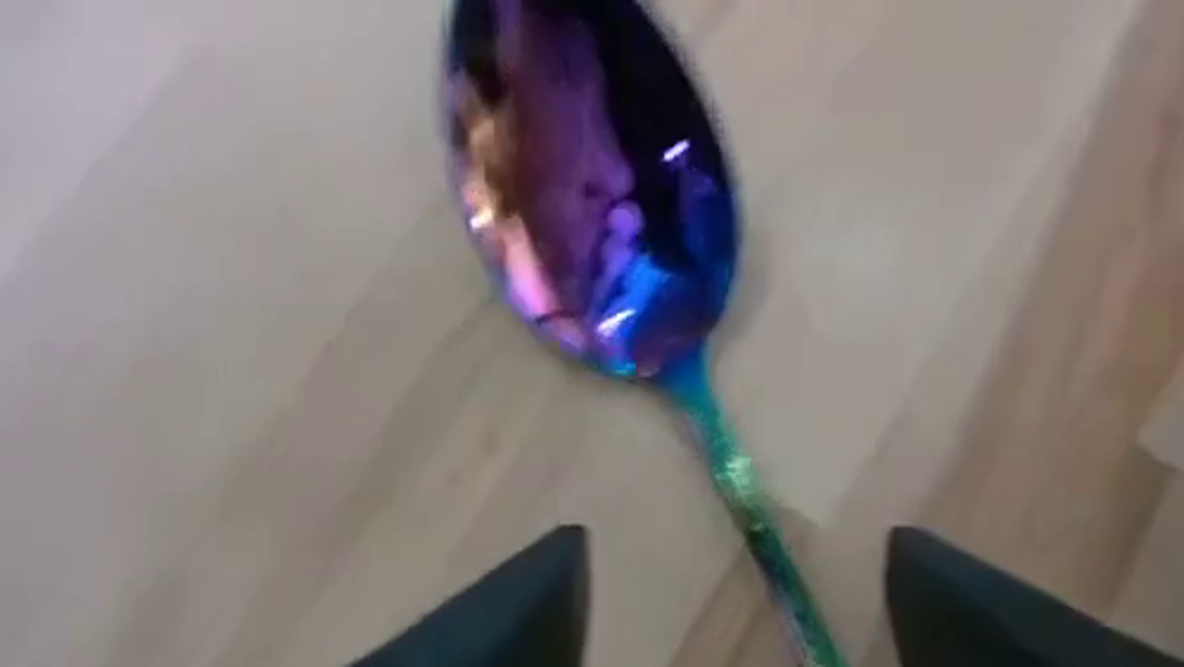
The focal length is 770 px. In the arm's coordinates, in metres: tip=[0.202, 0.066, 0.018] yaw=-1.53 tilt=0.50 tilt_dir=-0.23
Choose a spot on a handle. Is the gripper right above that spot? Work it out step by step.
Handle: at (750, 511)
Where the gripper would land: (720, 563)
Offset right in the picture ≈ 0.005 m
Offset up in the picture ≈ 0.009 m
Picture right, in the arm's axes = (cos(yaw), sin(yaw)) = (cos(-1.53), sin(-1.53)) = (0.041, -0.999)
Picture up, in the arm's axes = (-sin(yaw), cos(yaw)) = (0.999, 0.041)
Move = offset right × picture right + offset up × picture up = 0.005 × (0.041, -0.999) + 0.009 × (0.999, 0.041) = (0.009, -0.005) m
Target = tip + move = (0.202, 0.066) + (0.009, -0.005) = (0.211, 0.061) m
Length of the move = √(0.009² + (-0.005)²) = 0.010 m
Lined up (within 0.02 m)? 0.010 < 0.02, so yes
